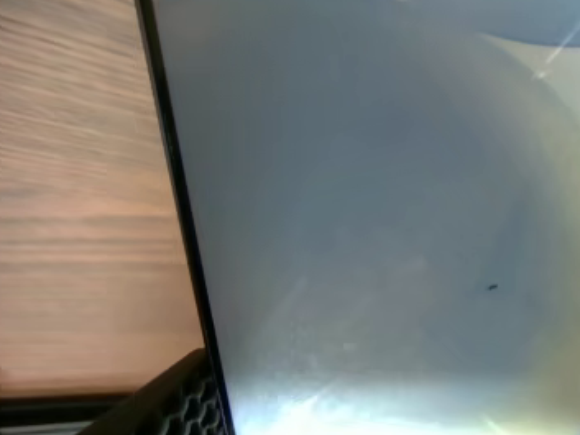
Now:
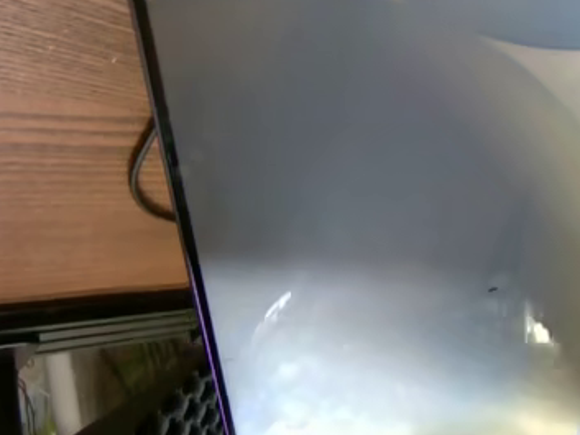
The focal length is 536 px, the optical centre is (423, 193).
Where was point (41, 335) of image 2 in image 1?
hidden
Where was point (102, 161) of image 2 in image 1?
hidden
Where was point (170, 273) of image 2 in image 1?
hidden
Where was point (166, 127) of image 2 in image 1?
on the gripper
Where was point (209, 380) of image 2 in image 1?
on the gripper
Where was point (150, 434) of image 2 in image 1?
on the gripper
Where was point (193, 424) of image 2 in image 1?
on the gripper
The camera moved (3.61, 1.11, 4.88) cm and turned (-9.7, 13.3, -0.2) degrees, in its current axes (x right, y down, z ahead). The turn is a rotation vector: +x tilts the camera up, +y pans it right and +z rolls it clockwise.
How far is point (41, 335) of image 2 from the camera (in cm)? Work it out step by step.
Match in image 1: hidden, so can't triangulate
Estimated depth ≈ 37.5 cm
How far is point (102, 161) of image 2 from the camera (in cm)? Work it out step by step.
Match in image 1: hidden, so can't triangulate
Estimated depth ≈ 27.4 cm
